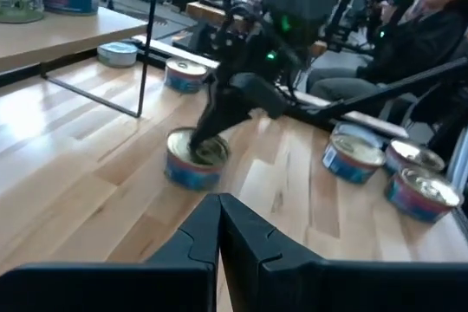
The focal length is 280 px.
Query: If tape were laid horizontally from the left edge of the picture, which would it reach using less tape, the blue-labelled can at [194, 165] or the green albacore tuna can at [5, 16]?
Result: the green albacore tuna can
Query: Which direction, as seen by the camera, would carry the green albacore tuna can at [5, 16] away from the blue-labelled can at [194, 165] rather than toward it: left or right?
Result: left
